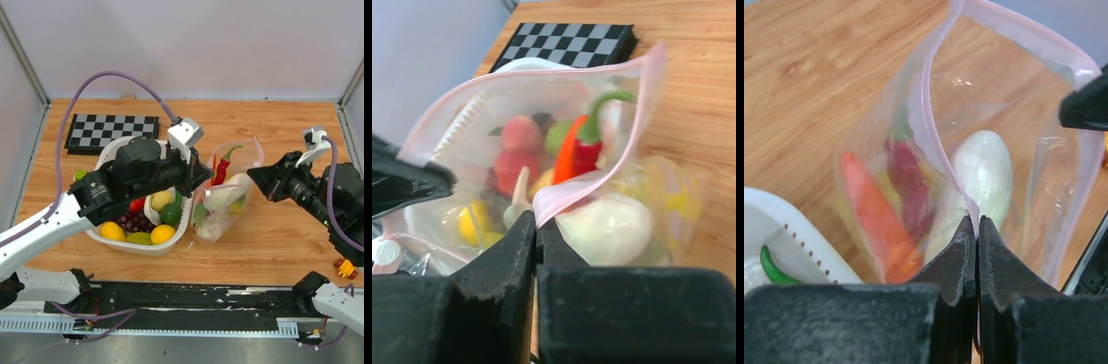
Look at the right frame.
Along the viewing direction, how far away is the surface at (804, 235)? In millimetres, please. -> about 325 millimetres
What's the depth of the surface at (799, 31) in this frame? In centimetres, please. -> about 62 centimetres
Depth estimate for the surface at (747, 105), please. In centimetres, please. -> about 55 centimetres
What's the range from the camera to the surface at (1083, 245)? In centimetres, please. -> about 50 centimetres
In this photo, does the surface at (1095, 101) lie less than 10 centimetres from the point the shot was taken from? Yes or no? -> no
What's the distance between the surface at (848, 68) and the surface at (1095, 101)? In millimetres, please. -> about 512 millimetres
